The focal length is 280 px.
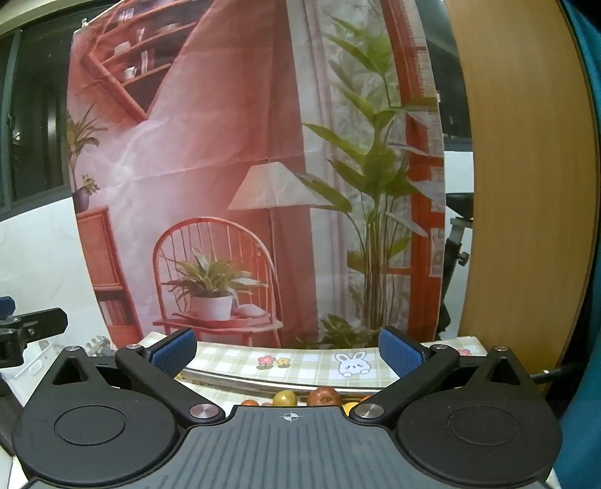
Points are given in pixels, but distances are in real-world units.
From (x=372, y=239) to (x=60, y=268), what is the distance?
1.460m

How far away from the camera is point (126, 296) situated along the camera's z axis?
0.909m

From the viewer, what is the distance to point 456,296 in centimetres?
111.2

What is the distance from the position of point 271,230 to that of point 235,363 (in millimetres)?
372

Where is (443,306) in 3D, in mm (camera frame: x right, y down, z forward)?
(678, 191, 1101)

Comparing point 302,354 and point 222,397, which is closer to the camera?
point 222,397

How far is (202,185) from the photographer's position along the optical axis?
76.0 centimetres

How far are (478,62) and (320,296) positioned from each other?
31.47 inches

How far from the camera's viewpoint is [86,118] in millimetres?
705

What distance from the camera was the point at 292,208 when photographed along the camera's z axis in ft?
2.493

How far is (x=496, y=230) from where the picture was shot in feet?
1.652

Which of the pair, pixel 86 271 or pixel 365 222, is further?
pixel 86 271

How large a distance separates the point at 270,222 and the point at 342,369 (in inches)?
17.04

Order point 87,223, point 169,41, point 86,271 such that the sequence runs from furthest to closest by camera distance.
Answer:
point 86,271 > point 87,223 > point 169,41

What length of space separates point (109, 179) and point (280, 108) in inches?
23.75

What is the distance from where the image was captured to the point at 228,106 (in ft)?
2.234

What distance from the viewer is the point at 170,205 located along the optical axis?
0.786m

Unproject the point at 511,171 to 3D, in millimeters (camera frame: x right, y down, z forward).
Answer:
(465, -193, 433)

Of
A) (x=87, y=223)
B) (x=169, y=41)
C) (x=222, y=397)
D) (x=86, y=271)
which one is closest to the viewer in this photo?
(x=222, y=397)

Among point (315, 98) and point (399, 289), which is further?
point (399, 289)

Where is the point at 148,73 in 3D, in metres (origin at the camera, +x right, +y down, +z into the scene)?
(-0.444, -0.594, 0.651)

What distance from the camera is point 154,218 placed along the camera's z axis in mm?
803

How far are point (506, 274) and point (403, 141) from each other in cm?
43.3
